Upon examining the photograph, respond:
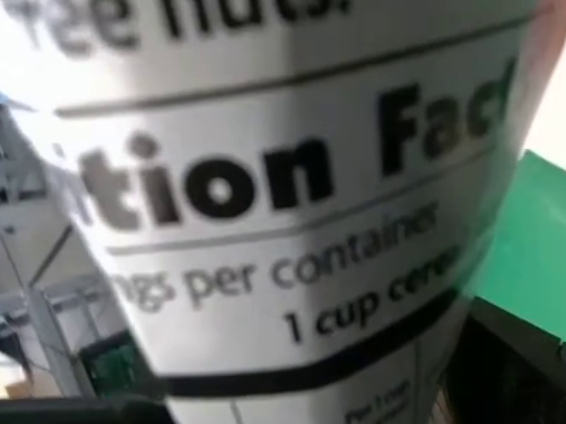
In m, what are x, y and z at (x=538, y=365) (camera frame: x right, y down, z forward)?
(0.036, 0.022, 0.062)

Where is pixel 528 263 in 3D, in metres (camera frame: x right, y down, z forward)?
(0.197, 0.041, 0.352)

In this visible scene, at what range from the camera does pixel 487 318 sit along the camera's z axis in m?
0.081

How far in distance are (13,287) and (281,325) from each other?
94.48 inches

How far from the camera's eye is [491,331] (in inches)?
2.93

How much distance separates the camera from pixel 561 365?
62 millimetres

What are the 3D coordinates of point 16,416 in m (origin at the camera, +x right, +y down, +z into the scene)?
(-0.020, 0.016, 0.036)

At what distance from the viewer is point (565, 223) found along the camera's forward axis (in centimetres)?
32.7

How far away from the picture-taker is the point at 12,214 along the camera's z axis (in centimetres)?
211.5

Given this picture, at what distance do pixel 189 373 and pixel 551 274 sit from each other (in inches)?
14.32

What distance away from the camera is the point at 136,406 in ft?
0.128

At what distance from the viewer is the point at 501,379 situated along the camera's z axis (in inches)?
2.70

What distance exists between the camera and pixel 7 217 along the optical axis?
2.110 m

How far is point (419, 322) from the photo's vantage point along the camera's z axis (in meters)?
0.058

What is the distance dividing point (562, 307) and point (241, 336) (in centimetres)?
37.1

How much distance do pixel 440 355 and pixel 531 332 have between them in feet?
0.068
